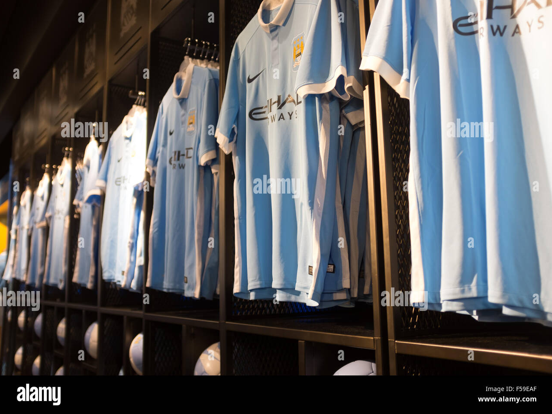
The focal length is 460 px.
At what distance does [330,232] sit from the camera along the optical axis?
4.70 feet

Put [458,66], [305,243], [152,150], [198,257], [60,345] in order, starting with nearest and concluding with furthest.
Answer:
[458,66]
[305,243]
[198,257]
[152,150]
[60,345]

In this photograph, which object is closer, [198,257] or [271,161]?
[271,161]

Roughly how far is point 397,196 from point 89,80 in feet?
9.95

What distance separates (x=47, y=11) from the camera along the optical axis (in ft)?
12.2

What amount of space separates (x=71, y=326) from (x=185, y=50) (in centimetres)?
233

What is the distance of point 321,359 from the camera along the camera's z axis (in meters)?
1.46

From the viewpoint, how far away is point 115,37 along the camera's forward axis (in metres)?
3.02

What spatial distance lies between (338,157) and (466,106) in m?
0.54

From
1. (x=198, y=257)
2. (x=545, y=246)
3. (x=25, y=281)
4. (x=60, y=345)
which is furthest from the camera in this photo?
(x=25, y=281)

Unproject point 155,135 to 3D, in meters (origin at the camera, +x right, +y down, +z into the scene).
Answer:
(-0.67, -0.40, 2.53)

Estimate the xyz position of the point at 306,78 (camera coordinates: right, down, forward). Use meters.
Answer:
(0.09, -0.40, 1.42)

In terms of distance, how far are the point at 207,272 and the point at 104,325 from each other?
4.23 ft

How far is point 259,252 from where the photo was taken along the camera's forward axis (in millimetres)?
1670

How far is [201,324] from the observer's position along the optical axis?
1.95 metres

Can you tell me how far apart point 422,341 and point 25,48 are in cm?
474

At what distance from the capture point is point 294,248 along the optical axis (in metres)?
1.55

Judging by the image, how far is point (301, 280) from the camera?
144cm

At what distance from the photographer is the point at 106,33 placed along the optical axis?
3256 mm

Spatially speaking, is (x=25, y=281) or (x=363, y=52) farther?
(x=25, y=281)

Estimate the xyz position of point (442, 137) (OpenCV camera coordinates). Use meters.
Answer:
(0.38, -0.16, 1.03)

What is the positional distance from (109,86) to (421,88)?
2.56 metres

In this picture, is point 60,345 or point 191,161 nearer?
point 191,161
